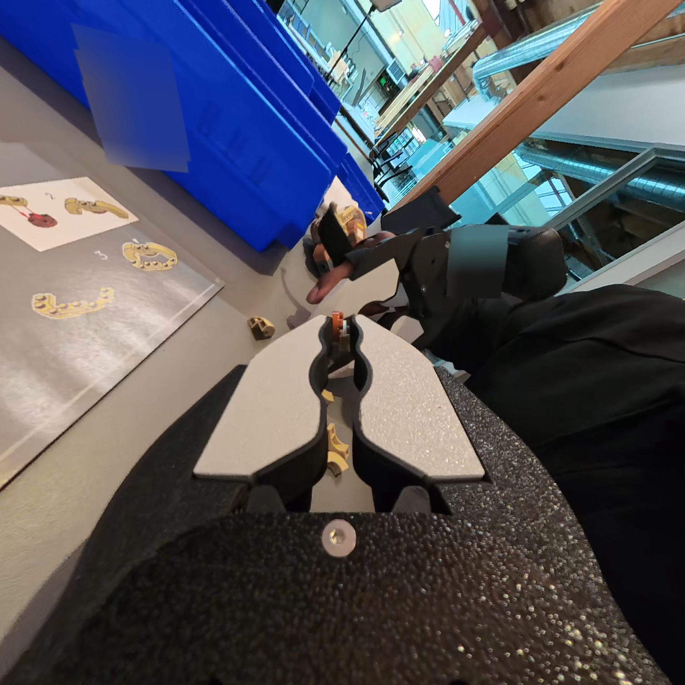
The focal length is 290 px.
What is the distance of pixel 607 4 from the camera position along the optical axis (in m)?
1.168

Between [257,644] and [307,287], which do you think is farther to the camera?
[307,287]

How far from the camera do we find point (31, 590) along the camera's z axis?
0.285 feet

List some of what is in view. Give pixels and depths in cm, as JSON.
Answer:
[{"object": "printed instruction sheet", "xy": [92, 315], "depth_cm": 13.9}]

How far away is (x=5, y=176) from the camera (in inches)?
5.76

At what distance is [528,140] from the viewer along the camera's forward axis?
14.898ft

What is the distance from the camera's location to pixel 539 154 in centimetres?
415.6

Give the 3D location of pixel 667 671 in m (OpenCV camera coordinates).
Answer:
(0.193, 0.196, 0.171)

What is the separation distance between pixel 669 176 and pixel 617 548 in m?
3.706

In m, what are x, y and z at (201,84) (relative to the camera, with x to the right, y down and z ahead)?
(-0.096, -0.175, 0.195)

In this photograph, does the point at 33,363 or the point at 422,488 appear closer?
the point at 422,488

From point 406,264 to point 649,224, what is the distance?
473.2cm

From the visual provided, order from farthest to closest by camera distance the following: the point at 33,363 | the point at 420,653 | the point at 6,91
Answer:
the point at 6,91 → the point at 33,363 → the point at 420,653

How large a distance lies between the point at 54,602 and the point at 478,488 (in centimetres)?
13.1

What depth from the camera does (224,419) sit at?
75mm

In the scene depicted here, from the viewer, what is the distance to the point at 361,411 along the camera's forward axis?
78 millimetres

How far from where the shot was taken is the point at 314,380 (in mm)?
94

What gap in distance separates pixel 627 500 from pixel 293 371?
0.936 feet
